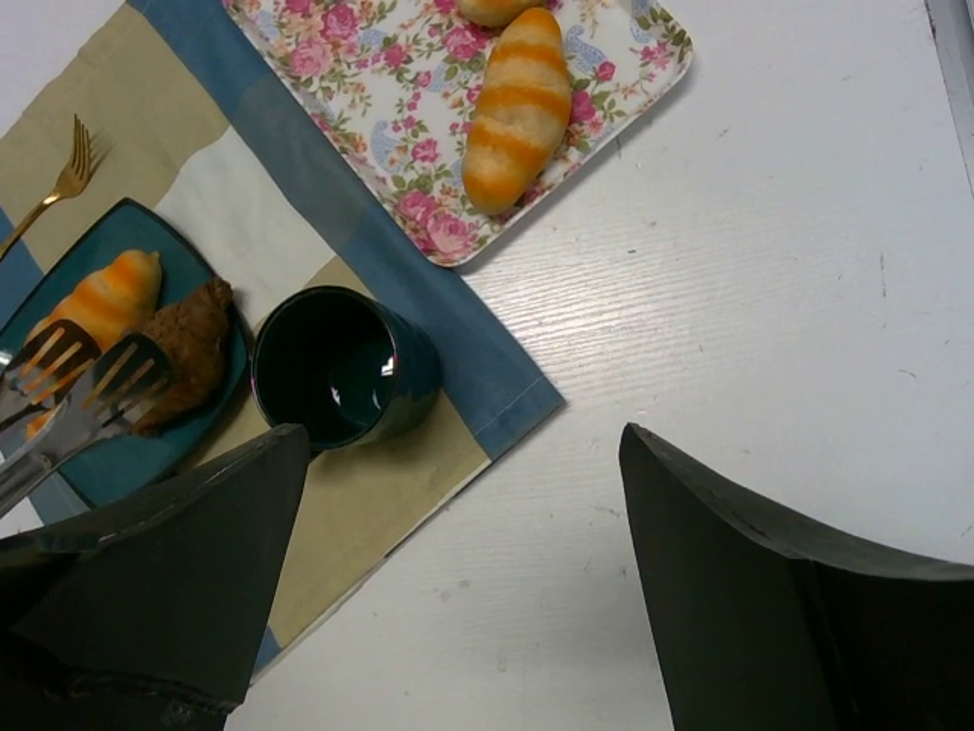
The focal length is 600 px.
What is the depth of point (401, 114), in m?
0.416
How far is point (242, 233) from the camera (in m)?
0.432
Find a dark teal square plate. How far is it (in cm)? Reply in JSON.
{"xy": [119, 465], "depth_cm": 42.7}
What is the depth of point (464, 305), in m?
0.387
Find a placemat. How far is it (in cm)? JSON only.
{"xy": [204, 137], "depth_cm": 44.7}
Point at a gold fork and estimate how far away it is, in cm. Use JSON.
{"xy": [72, 181], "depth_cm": 47.3}
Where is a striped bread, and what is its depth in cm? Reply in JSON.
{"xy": [522, 110], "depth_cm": 35.8}
